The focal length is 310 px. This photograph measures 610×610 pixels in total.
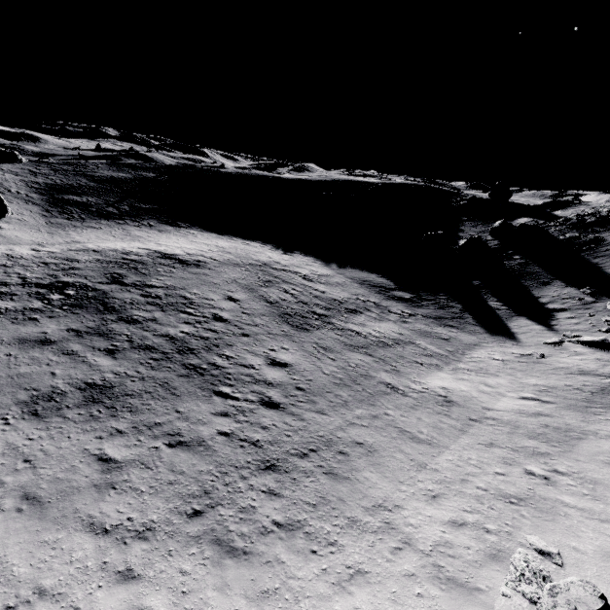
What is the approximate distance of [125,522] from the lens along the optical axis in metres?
8.76

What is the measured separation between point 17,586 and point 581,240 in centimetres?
4464

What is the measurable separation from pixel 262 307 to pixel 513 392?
1595 centimetres

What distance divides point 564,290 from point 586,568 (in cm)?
2421

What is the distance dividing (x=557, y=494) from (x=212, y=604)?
11.2 meters

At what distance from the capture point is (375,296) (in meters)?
28.5

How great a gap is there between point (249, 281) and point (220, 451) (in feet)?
54.3

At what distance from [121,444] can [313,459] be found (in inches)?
274

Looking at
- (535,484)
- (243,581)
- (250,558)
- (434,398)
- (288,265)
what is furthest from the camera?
(288,265)

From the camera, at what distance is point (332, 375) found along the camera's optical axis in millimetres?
16758

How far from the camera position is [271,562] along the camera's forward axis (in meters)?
8.31

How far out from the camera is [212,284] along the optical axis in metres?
24.4

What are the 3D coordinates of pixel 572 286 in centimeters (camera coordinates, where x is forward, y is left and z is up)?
(2627, -2254, 155)

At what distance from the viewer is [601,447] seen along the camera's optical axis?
12428 millimetres

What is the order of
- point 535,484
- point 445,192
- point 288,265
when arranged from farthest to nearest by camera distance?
point 445,192, point 288,265, point 535,484

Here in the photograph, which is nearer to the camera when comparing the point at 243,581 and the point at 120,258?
the point at 243,581

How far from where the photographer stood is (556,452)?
12.4 m

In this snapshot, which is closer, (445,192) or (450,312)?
(450,312)

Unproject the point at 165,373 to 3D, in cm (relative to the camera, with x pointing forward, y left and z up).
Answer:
(1493, 668, -327)

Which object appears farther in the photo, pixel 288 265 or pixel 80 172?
pixel 80 172

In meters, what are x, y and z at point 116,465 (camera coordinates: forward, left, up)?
(10.30, 6.25, -5.31)

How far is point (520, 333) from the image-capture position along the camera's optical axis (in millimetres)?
22406

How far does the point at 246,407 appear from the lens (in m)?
13.7
